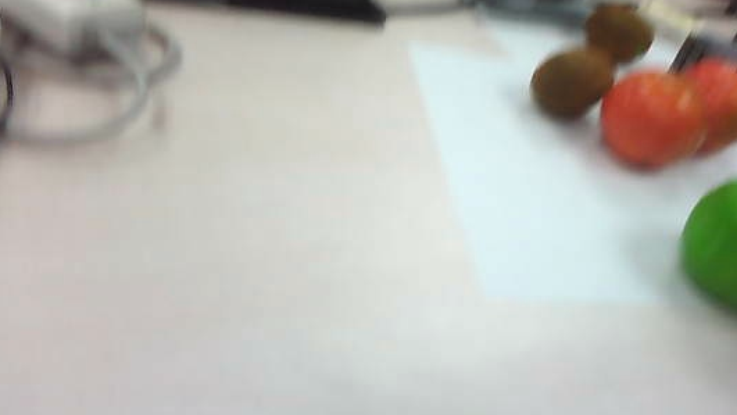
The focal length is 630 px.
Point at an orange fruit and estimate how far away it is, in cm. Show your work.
Pixel: (651, 111)
Endpoints: (629, 75), (672, 161)
Size in the image = √((672 - 629)² + (161 - 75)²) = 96 px
Physical size ≈ 7.1 cm
Depth = focal length · physical size / size in the image = 630 · 7.1 / 96 = 46.6 cm
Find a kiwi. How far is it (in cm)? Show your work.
Pixel: (572, 79)
Endpoints: (540, 106), (606, 53)
Size in the image = √((606 - 540)² + (106 - 53)²) = 85 px
Physical size ≈ 6.7 cm
Depth = focal length · physical size / size in the image = 630 · 6.7 / 85 = 49.7 cm
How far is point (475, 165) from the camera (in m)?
0.438
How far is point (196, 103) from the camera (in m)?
0.409
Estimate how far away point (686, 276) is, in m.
0.402
